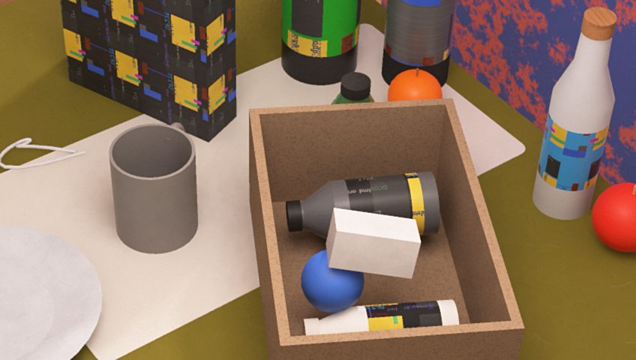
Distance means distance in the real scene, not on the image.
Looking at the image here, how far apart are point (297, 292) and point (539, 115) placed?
26.57 inches

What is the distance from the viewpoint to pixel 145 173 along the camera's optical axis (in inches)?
52.47

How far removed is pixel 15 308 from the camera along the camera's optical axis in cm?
123.8

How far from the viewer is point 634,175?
1.710 metres

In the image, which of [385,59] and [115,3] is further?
[385,59]

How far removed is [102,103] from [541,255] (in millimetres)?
509

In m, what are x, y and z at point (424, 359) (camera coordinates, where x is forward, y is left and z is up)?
(1.097, -0.087, -0.148)

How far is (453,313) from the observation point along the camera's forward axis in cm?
119.1

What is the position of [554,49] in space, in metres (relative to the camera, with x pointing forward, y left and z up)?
(1.746, -0.310, 0.171)

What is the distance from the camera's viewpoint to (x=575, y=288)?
128.7 centimetres

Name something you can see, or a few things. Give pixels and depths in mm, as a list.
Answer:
- mug (157, 200): 1255 mm
- block (373, 243): 1149 mm

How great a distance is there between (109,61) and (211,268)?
286mm

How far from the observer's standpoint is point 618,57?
165.0 cm

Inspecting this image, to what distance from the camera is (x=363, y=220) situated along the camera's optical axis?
116.7 cm

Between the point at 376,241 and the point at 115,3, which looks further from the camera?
the point at 115,3

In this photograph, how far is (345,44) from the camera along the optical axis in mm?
1480

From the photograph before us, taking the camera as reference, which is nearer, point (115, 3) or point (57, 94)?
point (115, 3)

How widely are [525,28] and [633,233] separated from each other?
0.556 meters
